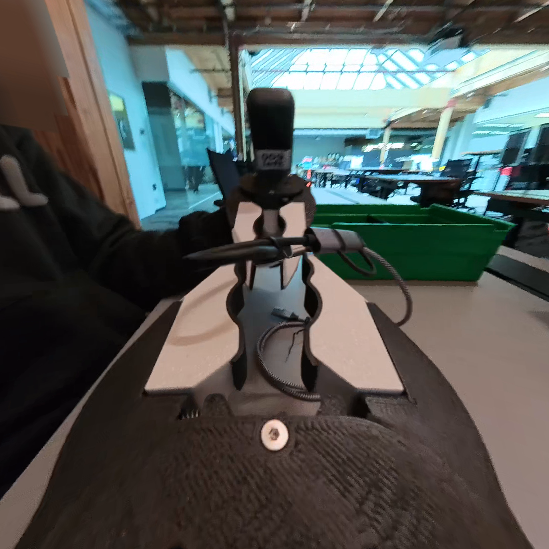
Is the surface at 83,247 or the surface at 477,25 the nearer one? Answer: The surface at 83,247
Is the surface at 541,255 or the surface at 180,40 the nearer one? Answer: The surface at 541,255
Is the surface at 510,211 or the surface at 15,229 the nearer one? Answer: The surface at 15,229
